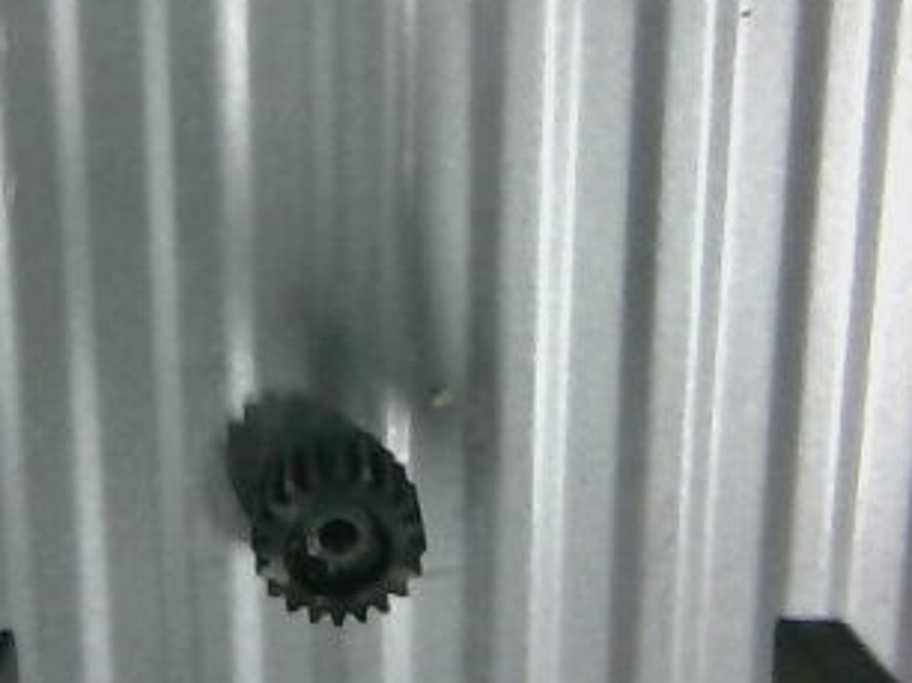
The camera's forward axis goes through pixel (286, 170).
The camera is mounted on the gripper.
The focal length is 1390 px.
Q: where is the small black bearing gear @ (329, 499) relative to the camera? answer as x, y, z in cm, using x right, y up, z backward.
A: (0.5, -4.0, -17.0)
